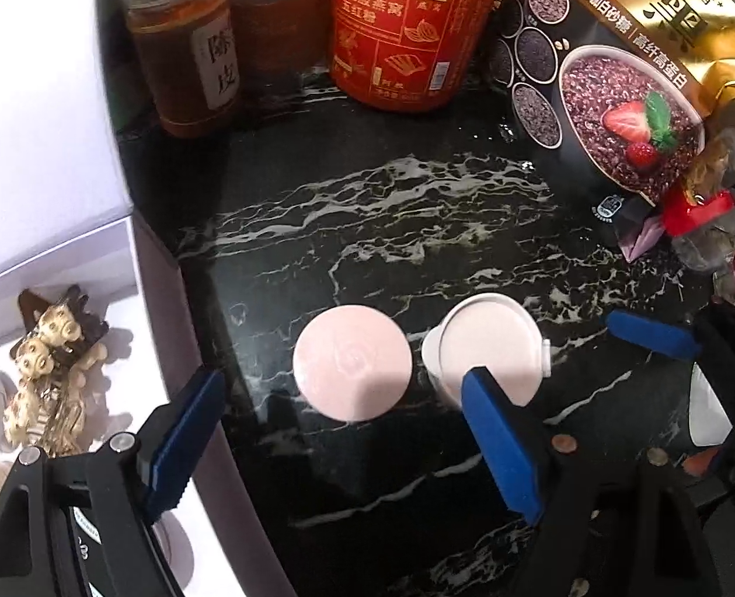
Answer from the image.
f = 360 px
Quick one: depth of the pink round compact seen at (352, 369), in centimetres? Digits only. 14.8
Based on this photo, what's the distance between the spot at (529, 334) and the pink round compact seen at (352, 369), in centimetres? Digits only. 8.8
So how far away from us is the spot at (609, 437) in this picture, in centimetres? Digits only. 17.3
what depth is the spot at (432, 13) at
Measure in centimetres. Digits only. 14.3
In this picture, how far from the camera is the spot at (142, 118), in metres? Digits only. 0.198
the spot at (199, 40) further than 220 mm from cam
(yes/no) No
